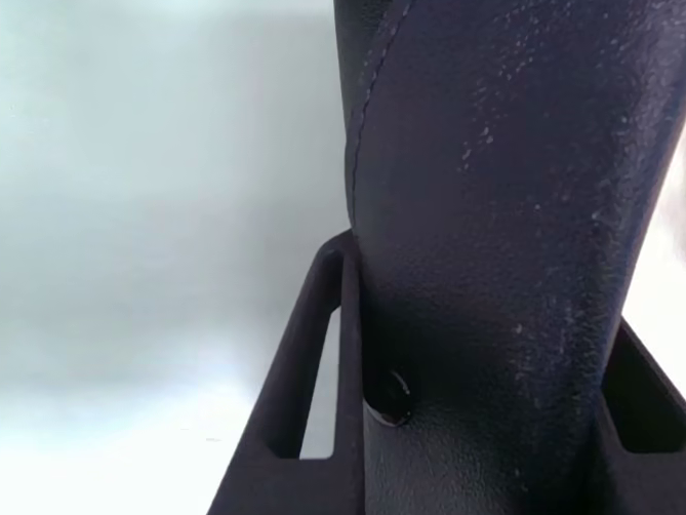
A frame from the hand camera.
pixel (x=42, y=363) vs pixel (x=674, y=10) nearer - Pixel (x=674, y=10).
pixel (x=39, y=230) depth (from camera) - 19.3 cm.
pixel (x=485, y=345) to pixel (x=12, y=54) straight line - 16.6 cm.
